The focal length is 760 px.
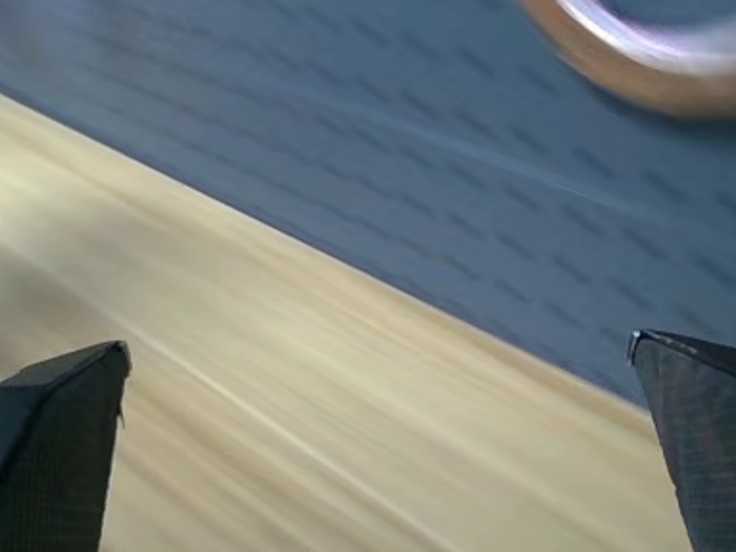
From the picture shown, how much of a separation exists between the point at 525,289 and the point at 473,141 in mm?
70

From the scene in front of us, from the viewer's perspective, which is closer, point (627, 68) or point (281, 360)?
point (627, 68)

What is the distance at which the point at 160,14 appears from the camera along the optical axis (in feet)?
1.285

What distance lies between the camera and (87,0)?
16.96 inches

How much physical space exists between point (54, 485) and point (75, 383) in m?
0.012

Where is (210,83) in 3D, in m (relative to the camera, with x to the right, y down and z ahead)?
(-0.084, -0.102, 0.399)

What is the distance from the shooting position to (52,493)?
76 millimetres

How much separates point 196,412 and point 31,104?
1.138 feet

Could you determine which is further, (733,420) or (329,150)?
(329,150)

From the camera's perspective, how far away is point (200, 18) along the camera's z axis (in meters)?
0.372

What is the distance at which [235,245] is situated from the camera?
1.369 feet

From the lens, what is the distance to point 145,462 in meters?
0.311

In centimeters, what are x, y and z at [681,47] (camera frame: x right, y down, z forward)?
(9.0, -6.6, 22.9)

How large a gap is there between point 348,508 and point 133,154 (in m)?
0.302

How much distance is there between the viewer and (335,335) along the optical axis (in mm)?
361

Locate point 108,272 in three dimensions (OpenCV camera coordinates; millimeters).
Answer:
(-142, -2, 405)

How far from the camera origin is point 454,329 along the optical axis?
0.361 m

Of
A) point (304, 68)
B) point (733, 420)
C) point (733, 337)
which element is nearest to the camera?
point (733, 420)

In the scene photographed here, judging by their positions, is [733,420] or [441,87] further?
[441,87]

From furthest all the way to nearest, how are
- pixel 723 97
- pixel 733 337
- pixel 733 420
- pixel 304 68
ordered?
pixel 304 68, pixel 733 337, pixel 723 97, pixel 733 420

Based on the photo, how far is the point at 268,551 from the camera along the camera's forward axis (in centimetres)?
27.8

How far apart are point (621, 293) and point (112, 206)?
0.297 meters

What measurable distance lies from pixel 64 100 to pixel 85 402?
49.0 centimetres
